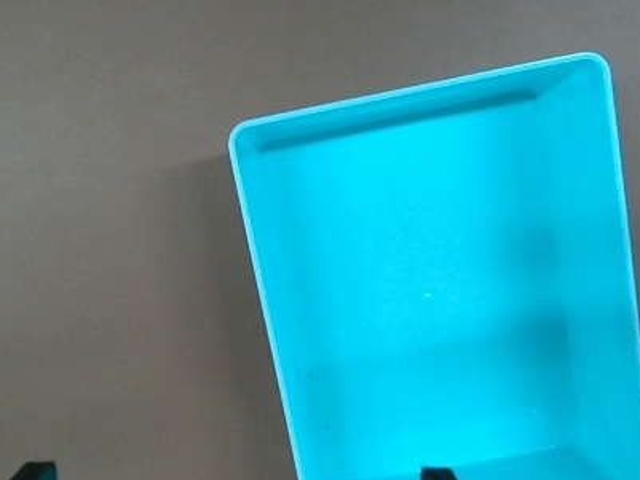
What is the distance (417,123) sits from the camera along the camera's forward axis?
0.496 meters

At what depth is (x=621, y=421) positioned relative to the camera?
44.9 centimetres

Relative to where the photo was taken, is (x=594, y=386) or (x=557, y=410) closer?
(x=594, y=386)

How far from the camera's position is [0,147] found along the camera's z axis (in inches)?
19.36

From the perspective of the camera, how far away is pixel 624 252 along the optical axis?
409 mm

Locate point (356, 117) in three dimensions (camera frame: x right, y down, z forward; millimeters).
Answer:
(27, -91, 463)

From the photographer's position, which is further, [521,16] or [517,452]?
[517,452]

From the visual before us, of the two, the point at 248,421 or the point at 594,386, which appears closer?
the point at 594,386

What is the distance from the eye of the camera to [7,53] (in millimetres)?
484

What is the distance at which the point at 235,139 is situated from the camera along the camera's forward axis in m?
0.400

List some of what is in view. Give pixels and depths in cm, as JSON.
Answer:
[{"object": "bin", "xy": [441, 284], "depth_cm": 50.9}]

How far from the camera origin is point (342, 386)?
1.696 ft

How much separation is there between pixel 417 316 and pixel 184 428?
0.219 m

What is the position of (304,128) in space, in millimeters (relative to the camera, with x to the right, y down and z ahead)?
(-12, -83, 465)

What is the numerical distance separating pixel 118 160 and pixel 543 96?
1.110 ft

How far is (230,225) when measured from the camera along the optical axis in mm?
502

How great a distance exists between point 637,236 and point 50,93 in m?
0.487

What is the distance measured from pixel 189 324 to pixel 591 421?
1.097ft
